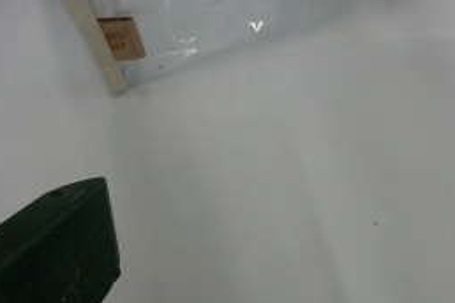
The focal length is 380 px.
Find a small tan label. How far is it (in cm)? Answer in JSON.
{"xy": [122, 39], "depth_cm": 20.4}
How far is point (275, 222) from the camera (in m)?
0.229
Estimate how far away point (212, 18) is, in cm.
25.2
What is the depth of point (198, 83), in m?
0.245
